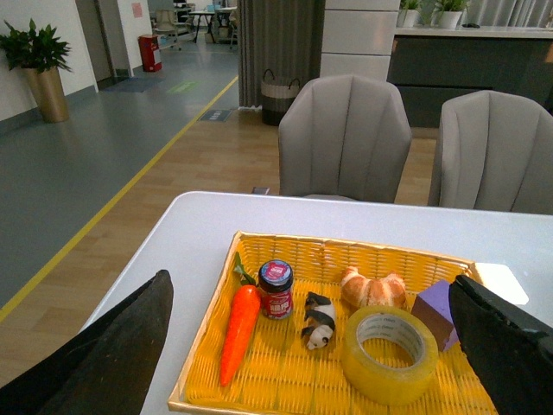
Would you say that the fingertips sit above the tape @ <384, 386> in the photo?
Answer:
yes
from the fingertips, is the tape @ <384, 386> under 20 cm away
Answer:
no
